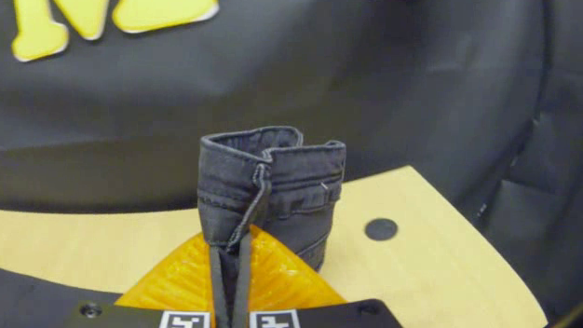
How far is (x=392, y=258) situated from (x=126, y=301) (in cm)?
39.7

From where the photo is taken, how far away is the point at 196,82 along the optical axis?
1.364 feet

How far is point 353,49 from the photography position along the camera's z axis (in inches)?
17.31

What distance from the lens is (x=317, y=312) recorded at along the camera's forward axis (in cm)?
7.9

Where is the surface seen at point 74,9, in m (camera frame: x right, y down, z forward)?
(-0.328, -0.258, 0.307)

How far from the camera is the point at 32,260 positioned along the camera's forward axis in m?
0.372

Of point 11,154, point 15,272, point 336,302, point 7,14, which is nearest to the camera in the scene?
point 336,302

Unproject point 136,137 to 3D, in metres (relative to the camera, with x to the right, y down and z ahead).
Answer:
(-0.257, -0.043, 0.448)

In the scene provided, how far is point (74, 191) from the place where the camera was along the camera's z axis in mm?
487

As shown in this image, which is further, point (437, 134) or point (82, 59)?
point (437, 134)

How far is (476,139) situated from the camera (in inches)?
25.59

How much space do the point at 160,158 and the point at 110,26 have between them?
269mm

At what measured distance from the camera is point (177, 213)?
52.9 centimetres

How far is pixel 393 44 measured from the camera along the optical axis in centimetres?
44.9

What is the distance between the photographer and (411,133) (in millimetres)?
579

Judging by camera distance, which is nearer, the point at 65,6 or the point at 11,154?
the point at 65,6

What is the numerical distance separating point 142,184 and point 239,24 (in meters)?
0.368

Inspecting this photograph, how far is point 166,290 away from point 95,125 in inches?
17.75

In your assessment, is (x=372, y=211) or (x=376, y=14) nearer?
(x=376, y=14)

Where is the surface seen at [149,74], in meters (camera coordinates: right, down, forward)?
(-0.214, -0.151, 0.393)

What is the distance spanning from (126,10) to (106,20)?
0.122ft

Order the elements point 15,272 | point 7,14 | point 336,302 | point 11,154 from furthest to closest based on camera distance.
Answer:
point 11,154
point 15,272
point 7,14
point 336,302

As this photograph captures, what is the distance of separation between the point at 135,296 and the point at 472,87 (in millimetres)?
682
